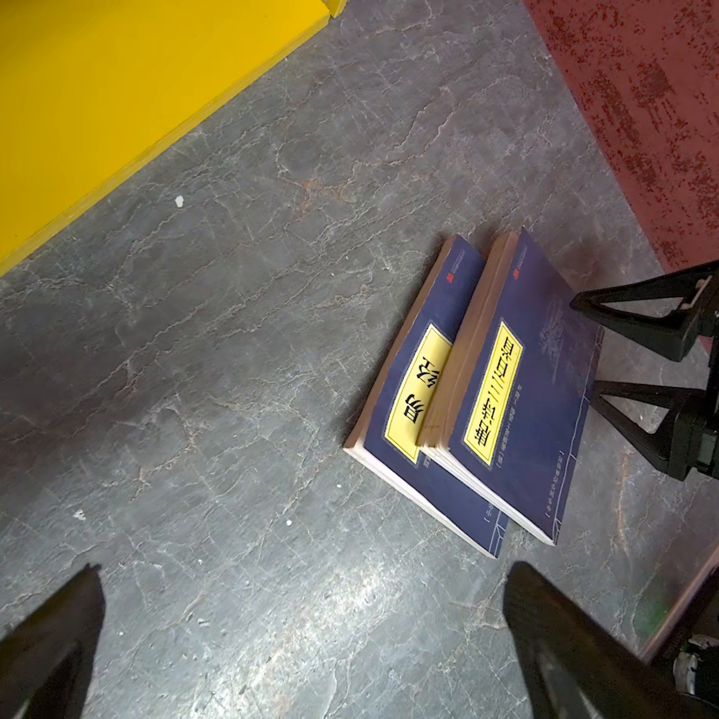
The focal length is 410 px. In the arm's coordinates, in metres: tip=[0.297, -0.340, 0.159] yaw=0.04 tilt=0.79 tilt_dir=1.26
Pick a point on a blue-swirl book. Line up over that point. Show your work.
Blue-swirl book: pixel (503, 428)
Where the gripper would land: (213, 524)
Offset right in the image ≈ 0.188 m
Offset up in the image ≈ 0.053 m
Image right, in the arm's axes = (cos(yaw), sin(yaw)) = (cos(0.04), sin(0.04)) = (0.999, 0.040)
Image up, in the arm's axes = (-sin(yaw), cos(yaw)) = (-0.040, 0.999)
Move = offset right × image right + offset up × image up = 0.188 × (0.999, 0.040) + 0.053 × (-0.040, 0.999) = (0.186, 0.060) m
Target = tip + move = (0.297, -0.340) + (0.186, 0.060) = (0.483, -0.280) m
Distance to move = √(0.186² + 0.060²) = 0.195 m
Lined up already (within 0.02 m)? 0.195 ≥ 0.02, so no
